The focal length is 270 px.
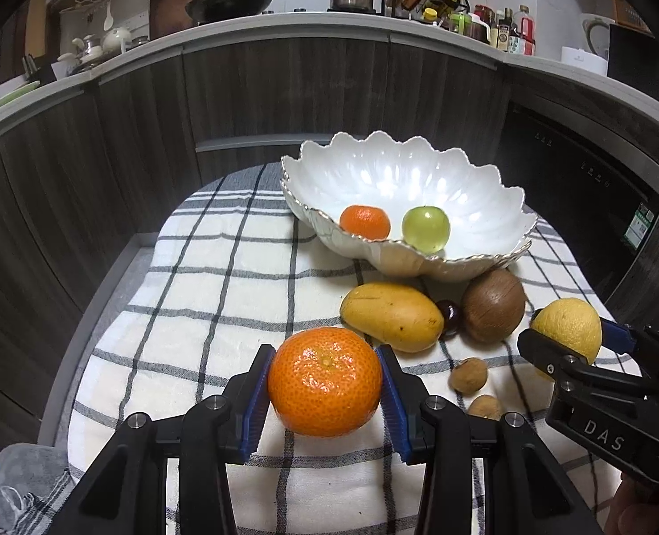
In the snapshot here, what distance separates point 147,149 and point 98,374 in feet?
2.814

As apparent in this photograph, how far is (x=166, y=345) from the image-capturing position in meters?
0.180

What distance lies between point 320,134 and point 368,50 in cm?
29.9

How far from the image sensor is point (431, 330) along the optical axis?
17.2 centimetres

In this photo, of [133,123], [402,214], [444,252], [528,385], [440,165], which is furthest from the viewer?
[133,123]

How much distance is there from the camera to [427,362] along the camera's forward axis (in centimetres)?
18.3

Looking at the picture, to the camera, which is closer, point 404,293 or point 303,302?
point 404,293

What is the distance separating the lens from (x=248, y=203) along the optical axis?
0.339 meters

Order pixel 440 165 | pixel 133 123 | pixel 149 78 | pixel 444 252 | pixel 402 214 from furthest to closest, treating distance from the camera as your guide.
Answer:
pixel 133 123
pixel 149 78
pixel 440 165
pixel 402 214
pixel 444 252

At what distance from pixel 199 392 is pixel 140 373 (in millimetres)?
55

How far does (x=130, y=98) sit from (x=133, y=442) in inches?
38.72

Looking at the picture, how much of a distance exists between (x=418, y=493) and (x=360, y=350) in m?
0.108

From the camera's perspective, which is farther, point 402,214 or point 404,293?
point 402,214

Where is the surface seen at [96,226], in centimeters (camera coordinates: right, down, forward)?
(-81.0, -15.6, 69.2)

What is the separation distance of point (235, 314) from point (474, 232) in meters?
0.277

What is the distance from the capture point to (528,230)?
0.214 meters

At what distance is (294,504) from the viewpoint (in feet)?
0.351

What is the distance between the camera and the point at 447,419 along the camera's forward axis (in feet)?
0.208

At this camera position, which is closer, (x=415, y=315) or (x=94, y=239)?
(x=415, y=315)

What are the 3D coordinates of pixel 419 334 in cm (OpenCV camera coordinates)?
(5.9, 4.4, 17.1)

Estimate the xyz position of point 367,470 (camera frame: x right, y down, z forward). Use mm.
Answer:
(22, 116, 125)

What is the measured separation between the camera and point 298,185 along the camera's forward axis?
28.3 centimetres

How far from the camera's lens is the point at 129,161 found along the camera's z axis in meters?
0.725
